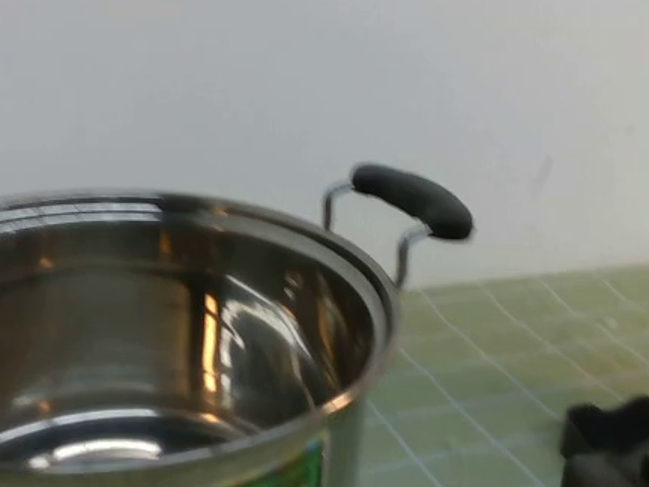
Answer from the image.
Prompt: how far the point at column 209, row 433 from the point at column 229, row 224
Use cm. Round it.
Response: 12 centimetres

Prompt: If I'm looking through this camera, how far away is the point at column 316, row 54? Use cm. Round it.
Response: 59 centimetres

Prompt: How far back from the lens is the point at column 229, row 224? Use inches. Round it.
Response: 18 inches

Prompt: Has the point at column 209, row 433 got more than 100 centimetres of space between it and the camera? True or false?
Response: false

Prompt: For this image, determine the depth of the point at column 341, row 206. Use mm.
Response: 645 millimetres

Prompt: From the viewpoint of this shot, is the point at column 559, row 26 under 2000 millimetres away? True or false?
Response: true

